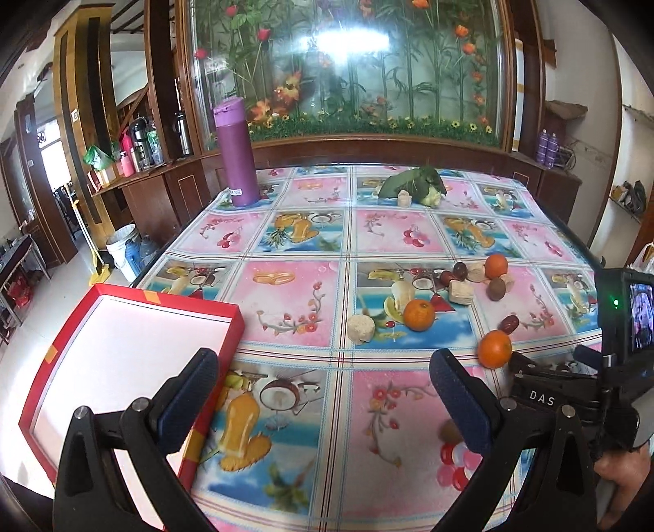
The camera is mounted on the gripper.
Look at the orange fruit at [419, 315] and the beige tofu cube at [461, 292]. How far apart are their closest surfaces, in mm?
about 37mm
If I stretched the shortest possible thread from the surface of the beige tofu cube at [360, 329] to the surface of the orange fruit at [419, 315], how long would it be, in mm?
about 30mm
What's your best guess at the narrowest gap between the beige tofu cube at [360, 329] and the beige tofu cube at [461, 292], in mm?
about 89mm
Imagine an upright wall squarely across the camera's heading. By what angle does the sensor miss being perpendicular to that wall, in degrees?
about 52 deg
